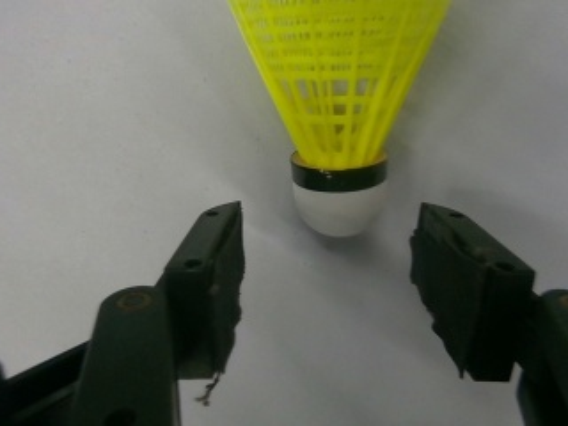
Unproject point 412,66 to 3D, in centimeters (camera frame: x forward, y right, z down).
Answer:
(8.4, 2.8, -3.2)

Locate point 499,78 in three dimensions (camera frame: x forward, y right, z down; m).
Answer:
(0.111, 0.063, -0.039)

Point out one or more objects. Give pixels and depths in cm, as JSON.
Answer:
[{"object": "yellow shuttlecock", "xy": [339, 107], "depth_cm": 8.8}]

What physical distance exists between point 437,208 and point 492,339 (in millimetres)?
33

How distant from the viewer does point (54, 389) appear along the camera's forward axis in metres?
0.061

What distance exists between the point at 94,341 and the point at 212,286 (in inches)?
0.80

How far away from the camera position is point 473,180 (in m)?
0.117

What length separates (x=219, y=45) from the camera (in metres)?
0.120

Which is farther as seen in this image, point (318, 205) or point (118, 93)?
point (118, 93)

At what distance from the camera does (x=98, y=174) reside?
13.4cm

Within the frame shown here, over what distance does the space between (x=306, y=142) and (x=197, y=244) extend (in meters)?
0.038

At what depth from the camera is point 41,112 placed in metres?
0.132

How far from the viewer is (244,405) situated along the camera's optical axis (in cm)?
14.5

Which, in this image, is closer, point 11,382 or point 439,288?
point 11,382

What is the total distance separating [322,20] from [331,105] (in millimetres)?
18

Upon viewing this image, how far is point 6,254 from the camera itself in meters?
0.145

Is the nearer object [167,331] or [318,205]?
[167,331]

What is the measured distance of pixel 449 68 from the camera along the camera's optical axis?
0.112m
